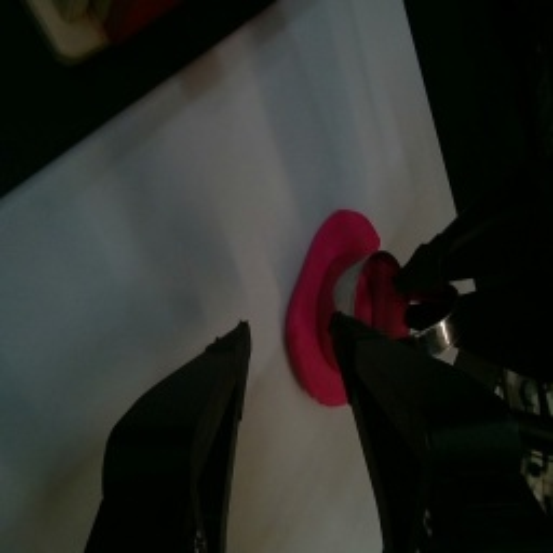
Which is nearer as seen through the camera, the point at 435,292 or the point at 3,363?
the point at 3,363

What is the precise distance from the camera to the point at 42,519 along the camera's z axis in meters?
0.124

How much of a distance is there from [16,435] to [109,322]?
4.2 cm

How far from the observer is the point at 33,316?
4.80 inches

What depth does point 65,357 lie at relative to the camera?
0.128 m

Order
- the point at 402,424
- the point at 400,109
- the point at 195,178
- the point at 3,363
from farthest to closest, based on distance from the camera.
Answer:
the point at 400,109 > the point at 195,178 > the point at 3,363 > the point at 402,424

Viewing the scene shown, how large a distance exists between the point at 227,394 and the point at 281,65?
14.8cm

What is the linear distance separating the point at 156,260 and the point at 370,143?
168mm

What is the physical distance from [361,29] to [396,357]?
0.672 ft

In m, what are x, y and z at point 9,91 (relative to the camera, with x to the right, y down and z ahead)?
(-0.096, -0.051, 0.119)

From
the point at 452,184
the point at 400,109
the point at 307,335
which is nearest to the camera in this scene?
the point at 307,335

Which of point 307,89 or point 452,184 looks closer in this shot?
point 307,89

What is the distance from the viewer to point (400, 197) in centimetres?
27.0

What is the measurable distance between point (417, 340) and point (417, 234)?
5.56 inches

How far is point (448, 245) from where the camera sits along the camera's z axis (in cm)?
17.0

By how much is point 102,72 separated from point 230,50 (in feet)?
0.207

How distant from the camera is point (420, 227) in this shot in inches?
11.43

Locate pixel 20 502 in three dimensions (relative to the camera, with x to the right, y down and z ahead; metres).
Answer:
(-0.093, 0.059, 0.120)

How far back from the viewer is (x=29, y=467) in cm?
12.1

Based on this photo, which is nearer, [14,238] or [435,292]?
[14,238]

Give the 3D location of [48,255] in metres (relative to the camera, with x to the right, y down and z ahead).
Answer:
(-0.086, -0.007, 0.124)

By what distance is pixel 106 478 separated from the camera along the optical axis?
7.0 centimetres

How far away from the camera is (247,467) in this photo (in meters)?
0.181
